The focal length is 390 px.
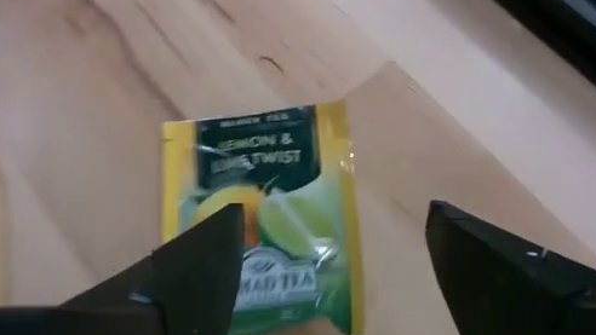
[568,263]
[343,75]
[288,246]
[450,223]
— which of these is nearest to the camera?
[568,263]

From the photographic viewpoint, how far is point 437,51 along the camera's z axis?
151 millimetres

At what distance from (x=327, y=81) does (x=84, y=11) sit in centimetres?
9.9

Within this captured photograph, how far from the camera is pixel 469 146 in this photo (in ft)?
0.47

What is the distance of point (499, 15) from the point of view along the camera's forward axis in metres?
0.16

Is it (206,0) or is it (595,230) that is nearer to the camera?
(595,230)

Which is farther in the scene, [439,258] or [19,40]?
[19,40]

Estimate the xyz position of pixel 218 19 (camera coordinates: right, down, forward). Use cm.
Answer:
(-3.1, -5.8, 15.3)

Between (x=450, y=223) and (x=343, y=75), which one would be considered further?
(x=343, y=75)

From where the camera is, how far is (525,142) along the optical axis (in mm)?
143

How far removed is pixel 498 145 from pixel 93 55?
15.4 cm

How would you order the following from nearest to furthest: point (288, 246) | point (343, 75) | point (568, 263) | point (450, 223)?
point (568, 263)
point (450, 223)
point (288, 246)
point (343, 75)

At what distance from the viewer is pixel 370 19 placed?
0.15 m

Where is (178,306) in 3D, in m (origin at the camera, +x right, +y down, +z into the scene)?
(-0.018, 0.021, 0.061)

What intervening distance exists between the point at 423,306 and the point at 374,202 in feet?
0.12

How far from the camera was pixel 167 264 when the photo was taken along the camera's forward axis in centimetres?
7.0

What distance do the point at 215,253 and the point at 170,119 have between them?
0.08 meters

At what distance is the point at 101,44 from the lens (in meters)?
0.15

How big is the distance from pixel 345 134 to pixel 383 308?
6.0cm

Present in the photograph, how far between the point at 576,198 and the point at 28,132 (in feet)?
0.64

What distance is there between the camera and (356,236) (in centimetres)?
13.1

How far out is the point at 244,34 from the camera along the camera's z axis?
152 mm

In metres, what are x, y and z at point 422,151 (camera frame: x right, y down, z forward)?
(0.045, -0.006, 0.141)
